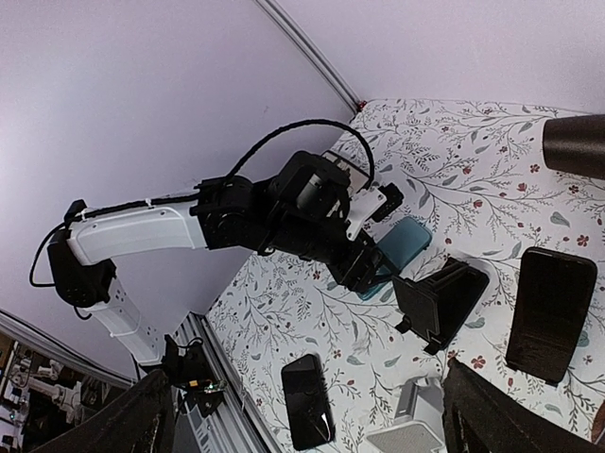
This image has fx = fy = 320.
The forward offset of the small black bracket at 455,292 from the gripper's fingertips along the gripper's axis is 0.23 meters.
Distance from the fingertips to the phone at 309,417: 0.39 meters.
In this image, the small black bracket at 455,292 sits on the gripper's right.
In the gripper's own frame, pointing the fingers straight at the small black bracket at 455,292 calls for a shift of 0.19 meters to the right and 0.14 meters down.
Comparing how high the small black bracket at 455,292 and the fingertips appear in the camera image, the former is higher.
